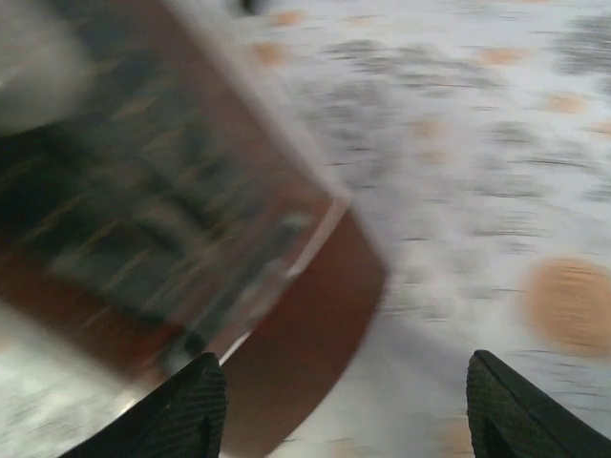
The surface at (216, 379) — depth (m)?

0.092 m

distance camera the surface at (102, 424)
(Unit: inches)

6.6 in

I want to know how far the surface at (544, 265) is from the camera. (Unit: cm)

15.7 cm

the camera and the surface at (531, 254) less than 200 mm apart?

yep

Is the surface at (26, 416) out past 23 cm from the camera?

nope

